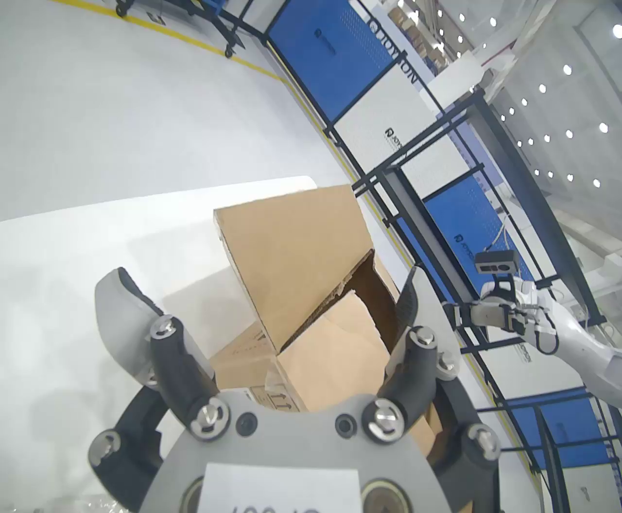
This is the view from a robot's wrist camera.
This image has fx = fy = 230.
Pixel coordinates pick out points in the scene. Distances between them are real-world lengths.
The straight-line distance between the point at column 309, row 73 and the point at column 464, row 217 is 2.53 m.
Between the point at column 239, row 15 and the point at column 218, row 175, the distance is 2.45 m.
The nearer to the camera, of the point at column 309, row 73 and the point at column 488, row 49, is the point at column 309, row 73.
